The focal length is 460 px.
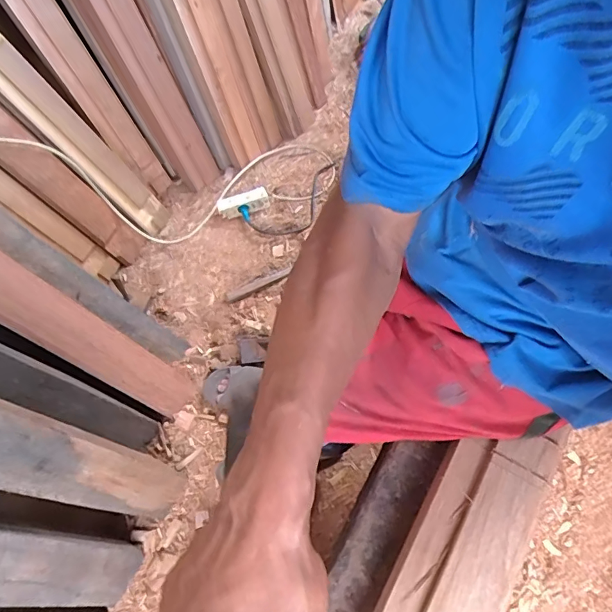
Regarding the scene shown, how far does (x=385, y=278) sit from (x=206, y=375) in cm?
94.6

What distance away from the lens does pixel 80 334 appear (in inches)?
36.72

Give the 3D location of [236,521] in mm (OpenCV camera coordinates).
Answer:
(-38, 118, 250)

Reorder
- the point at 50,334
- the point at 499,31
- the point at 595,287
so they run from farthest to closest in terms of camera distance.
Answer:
1. the point at 50,334
2. the point at 595,287
3. the point at 499,31

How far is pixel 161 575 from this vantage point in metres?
1.033

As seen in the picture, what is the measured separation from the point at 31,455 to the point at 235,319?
0.608 m

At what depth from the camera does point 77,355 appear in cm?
93.4

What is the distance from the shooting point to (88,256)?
4.124ft

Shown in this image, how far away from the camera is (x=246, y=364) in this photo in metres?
1.207

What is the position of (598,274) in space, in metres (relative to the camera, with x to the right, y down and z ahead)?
(0.200, -0.021, 0.313)

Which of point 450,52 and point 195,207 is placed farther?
point 195,207

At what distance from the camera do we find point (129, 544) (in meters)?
1.000

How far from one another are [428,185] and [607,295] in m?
0.138

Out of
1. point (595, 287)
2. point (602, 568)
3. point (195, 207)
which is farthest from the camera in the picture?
point (195, 207)

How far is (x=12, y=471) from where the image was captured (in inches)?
27.50

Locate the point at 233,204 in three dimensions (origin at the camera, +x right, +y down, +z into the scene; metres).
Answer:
(-0.227, -0.317, 1.435)

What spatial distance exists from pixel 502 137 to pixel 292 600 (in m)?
0.270

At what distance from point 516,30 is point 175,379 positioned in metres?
1.075

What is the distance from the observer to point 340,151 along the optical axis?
1545 millimetres

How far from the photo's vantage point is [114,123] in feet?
3.895

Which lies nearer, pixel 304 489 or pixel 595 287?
pixel 304 489

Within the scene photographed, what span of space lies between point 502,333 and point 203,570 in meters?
0.337

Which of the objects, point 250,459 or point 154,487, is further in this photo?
point 154,487
